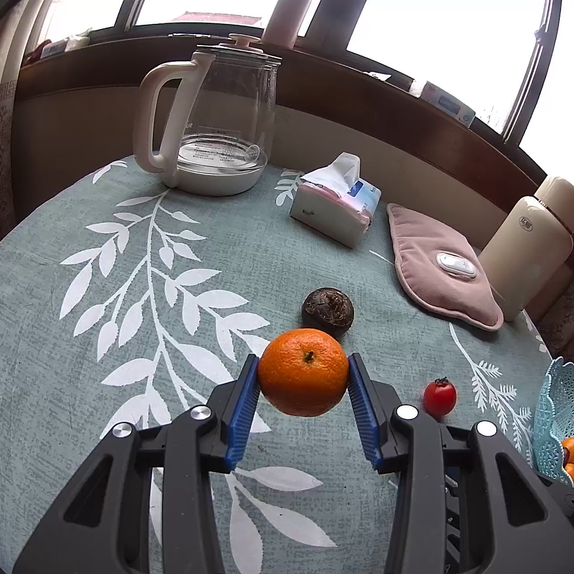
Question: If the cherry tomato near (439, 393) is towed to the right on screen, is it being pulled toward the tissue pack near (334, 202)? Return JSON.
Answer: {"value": "no"}

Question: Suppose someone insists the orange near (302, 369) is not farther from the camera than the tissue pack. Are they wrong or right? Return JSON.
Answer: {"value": "right"}

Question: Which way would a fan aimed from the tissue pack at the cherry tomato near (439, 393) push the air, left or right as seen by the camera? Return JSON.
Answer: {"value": "right"}

